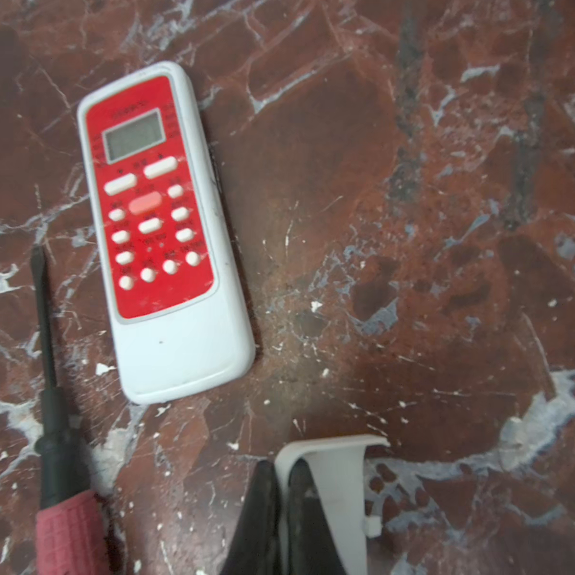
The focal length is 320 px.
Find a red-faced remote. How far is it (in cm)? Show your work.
Position in the image: (167, 238)
Edges: (124, 76), (194, 394)
Apparent span = sqrt((194 - 124)^2 + (394 - 76)^2) = 326 px
True span ≈ 13.2 cm
Distance from the camera = focal length * true span / apparent span = 320 * 13.2 / 326 = 13.0 cm
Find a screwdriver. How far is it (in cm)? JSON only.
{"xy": [51, 398], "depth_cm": 13.8}
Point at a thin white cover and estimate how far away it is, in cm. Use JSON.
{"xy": [347, 478], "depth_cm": 10.3}
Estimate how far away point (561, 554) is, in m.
0.10
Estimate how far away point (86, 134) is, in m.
0.14
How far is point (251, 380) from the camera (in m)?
0.13
